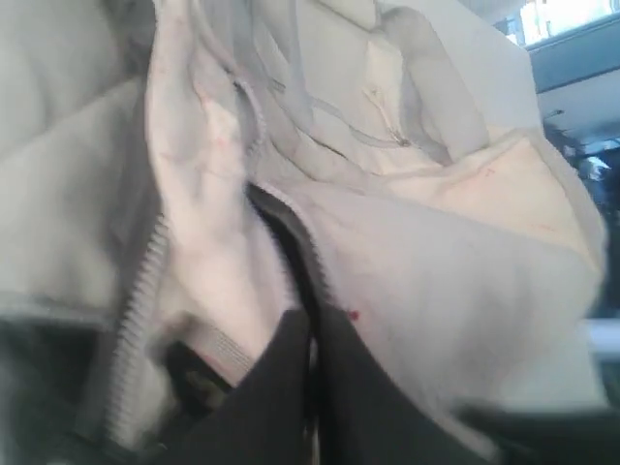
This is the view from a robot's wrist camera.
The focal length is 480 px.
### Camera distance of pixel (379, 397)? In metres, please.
0.078

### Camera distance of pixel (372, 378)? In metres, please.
0.084

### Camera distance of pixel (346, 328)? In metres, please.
0.103

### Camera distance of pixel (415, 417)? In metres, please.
0.073

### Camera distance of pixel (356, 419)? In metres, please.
0.071

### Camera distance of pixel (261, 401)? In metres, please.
0.076

